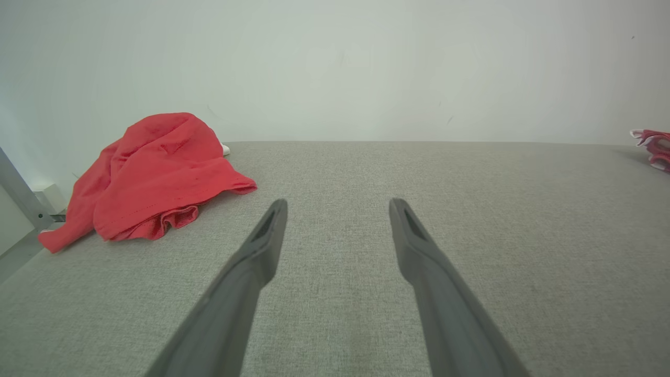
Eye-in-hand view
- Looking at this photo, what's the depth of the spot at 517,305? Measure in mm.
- It's roughly 191 mm from the lens.
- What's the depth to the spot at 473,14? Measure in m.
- It's 0.50 m away.
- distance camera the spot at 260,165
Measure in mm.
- The spot at 260,165 sits about 376 mm away.
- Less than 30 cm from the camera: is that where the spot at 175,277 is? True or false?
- True
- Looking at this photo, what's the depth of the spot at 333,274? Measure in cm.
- It's 21 cm away.
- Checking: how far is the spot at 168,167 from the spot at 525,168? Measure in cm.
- The distance is about 48 cm.
